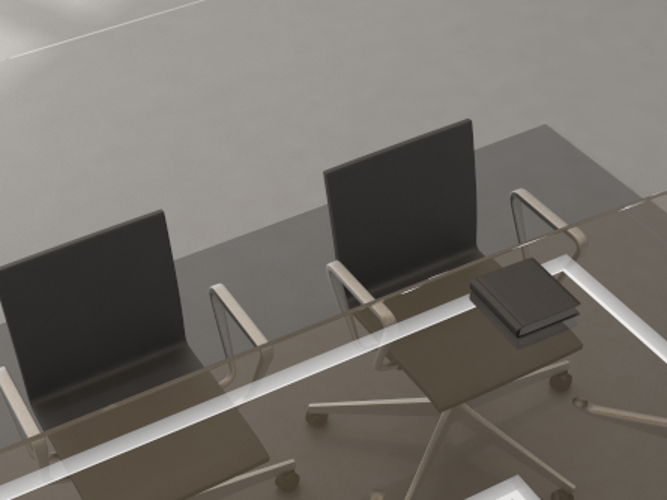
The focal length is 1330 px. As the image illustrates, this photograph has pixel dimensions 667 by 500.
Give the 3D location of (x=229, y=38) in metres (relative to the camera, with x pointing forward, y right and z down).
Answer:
(5.29, -0.42, -0.85)

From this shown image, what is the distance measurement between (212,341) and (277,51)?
166 cm

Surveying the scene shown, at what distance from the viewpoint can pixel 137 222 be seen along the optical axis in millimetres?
3066

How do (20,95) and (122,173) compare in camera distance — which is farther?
(20,95)

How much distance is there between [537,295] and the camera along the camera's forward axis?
290cm

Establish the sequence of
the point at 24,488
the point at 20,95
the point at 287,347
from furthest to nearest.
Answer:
the point at 20,95, the point at 287,347, the point at 24,488

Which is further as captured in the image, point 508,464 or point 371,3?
point 371,3

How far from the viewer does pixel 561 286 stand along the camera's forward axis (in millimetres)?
2917

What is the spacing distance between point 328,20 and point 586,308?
2744mm

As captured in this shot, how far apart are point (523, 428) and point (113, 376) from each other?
1062 millimetres

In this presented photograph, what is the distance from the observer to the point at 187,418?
106 inches

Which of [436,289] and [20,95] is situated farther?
[20,95]

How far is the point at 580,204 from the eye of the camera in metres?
4.37

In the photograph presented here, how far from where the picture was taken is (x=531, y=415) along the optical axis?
2.67 meters

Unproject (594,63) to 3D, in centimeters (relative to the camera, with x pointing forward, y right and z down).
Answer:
(504, 98, -70)

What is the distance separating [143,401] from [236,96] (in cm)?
240

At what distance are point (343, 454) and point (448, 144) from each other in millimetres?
1022

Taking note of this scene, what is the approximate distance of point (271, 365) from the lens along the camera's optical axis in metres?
2.80

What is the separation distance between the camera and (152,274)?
3.14m

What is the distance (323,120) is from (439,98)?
1.45 feet

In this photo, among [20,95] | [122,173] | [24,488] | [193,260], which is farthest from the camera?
[20,95]

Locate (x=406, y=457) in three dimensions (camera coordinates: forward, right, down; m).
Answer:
(2.59, 0.14, 0.40)

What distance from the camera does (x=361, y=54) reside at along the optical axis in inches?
203
